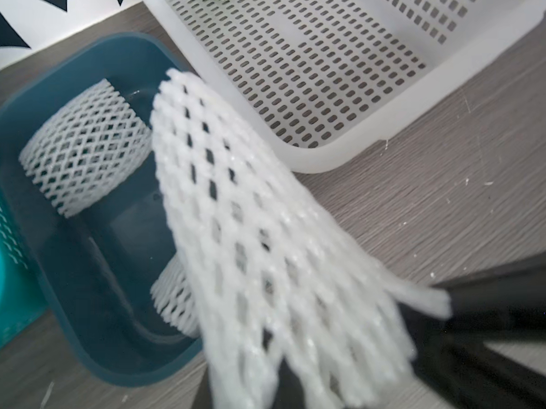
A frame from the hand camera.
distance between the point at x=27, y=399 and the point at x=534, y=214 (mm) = 425
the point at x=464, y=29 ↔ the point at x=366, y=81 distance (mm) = 92
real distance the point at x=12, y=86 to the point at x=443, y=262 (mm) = 469
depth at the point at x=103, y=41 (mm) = 240
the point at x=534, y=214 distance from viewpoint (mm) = 279
